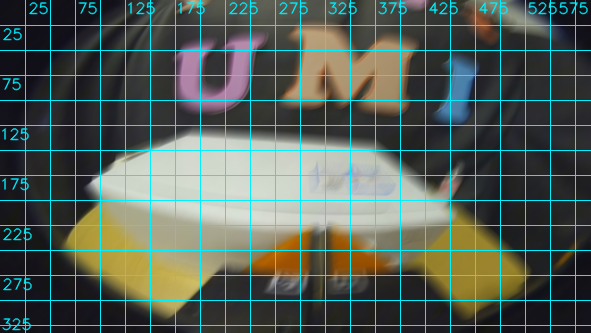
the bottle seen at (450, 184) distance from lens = 49.4 cm.
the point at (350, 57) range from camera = 41.9 cm.
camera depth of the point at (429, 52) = 38.1 cm.
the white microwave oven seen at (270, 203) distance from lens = 16.7 cm.
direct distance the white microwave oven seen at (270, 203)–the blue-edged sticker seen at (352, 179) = 10.2 cm.
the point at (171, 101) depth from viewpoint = 53.2 cm.
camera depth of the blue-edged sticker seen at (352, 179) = 21.8 cm.
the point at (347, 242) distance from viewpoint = 11.8 cm.
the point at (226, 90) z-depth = 50.2 cm.
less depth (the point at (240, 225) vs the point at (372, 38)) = The point at (240, 225).
